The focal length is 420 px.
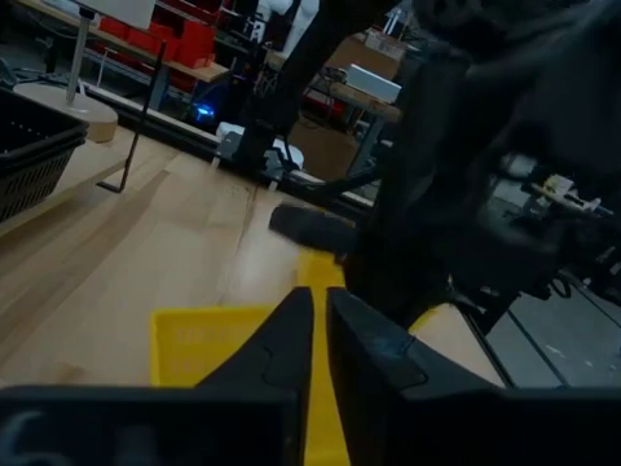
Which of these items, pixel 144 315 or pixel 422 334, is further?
pixel 422 334

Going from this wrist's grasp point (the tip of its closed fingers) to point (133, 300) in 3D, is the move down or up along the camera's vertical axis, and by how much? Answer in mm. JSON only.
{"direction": "down", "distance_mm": 37}

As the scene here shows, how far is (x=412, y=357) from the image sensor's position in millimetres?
69

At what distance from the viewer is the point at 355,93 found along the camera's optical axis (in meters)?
2.410

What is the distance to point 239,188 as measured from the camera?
694 mm

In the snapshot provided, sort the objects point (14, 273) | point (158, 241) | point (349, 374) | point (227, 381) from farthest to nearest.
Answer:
point (158, 241) > point (14, 273) > point (349, 374) > point (227, 381)

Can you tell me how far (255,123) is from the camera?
0.713 m

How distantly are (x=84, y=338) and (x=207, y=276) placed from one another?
14.9cm

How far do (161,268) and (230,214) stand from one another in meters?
0.198

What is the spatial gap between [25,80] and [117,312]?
560mm

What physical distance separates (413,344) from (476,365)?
1.585 feet

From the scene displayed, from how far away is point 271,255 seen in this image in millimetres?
525

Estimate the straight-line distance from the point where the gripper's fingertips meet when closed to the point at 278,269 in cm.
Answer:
39.5

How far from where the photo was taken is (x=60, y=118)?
12.83 inches

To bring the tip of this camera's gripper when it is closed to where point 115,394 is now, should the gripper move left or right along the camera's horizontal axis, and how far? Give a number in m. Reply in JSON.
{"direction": "left", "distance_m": 0.020}

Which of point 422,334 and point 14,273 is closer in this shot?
point 14,273

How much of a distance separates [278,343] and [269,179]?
0.695 meters

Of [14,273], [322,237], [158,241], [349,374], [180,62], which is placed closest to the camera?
[349,374]

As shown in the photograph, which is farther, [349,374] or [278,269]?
[278,269]

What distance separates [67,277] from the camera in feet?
1.092

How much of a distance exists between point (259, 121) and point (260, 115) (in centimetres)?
1.1

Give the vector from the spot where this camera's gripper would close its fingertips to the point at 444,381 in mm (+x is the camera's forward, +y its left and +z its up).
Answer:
(-48, -16, -2)

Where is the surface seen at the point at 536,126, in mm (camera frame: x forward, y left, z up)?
(197, -103, 49)

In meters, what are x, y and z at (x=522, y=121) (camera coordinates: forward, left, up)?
(0.201, -0.099, 0.052)

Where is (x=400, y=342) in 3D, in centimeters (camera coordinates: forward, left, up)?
(7.5, -1.6, -1.9)

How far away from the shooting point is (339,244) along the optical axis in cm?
23.8

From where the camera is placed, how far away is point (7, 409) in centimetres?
3.2
